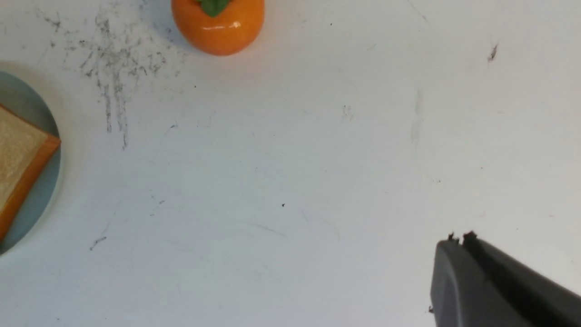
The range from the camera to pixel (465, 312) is 0.081 meters.
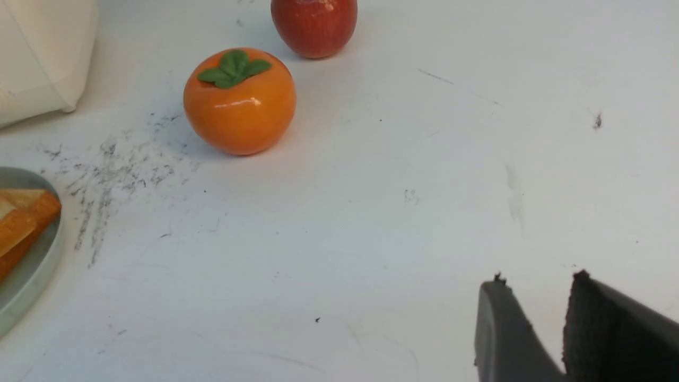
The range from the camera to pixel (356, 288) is 0.272 meters.
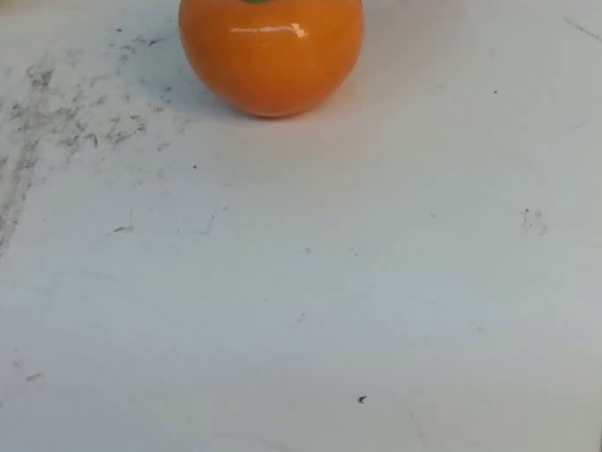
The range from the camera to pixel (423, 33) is 0.424 meters.
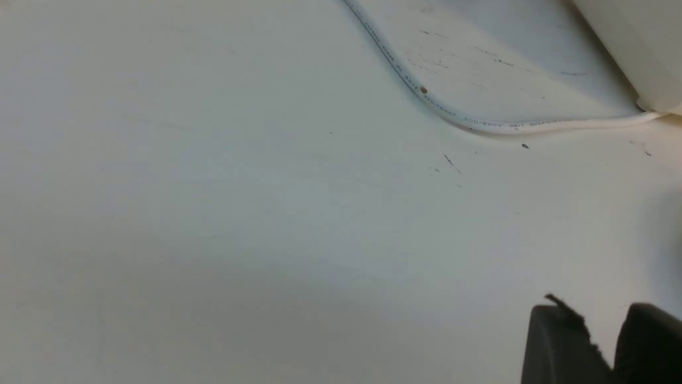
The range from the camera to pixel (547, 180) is 0.328 meters.
